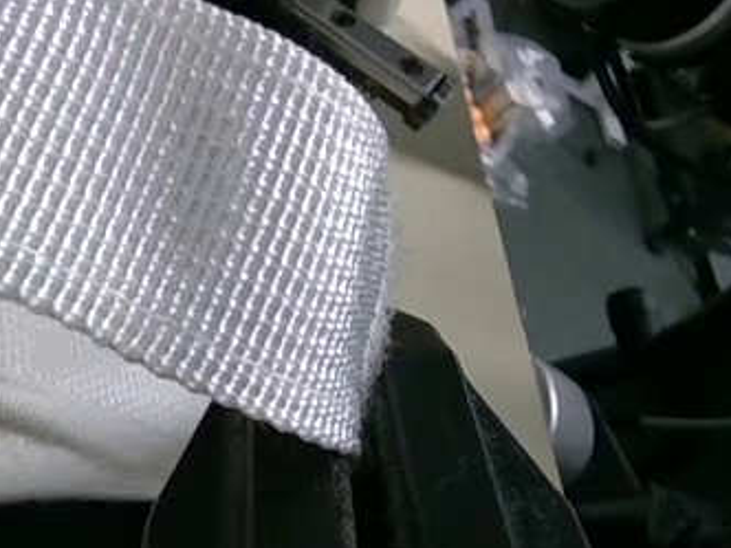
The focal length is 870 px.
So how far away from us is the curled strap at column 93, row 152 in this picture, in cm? 5.8
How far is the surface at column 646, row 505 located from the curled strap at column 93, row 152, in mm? 423
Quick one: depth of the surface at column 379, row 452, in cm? 6.8
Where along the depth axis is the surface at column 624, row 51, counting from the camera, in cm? 34.6
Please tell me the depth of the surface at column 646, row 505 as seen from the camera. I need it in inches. 17.1
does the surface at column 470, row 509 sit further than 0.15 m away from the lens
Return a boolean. false
